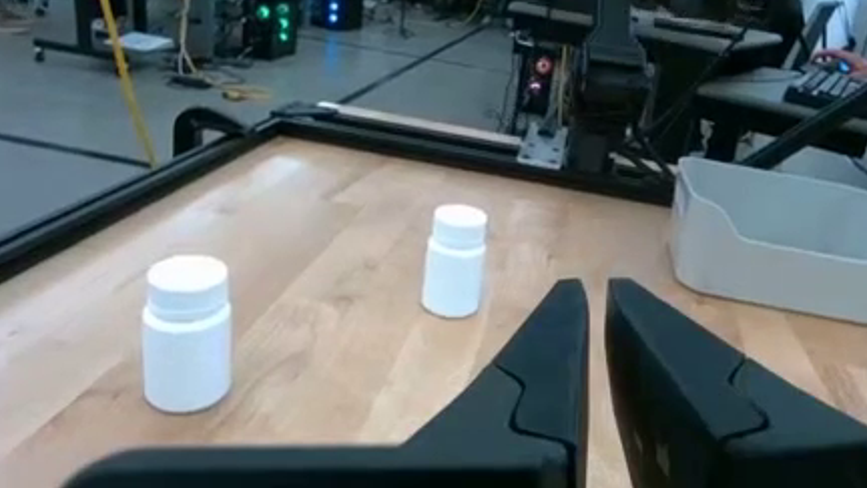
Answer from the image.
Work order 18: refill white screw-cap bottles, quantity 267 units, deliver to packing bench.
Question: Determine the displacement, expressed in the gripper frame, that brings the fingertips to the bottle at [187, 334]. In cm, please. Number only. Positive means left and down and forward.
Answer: [+17.6, +11.8, +17.1]

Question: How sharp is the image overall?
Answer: Somewhat soft and slightly blurry

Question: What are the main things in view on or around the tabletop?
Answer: White bottles, a light grey bin, black gripper fingers

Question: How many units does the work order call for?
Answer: The work order calls for 267 units.

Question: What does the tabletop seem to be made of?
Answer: Light-coloured wood

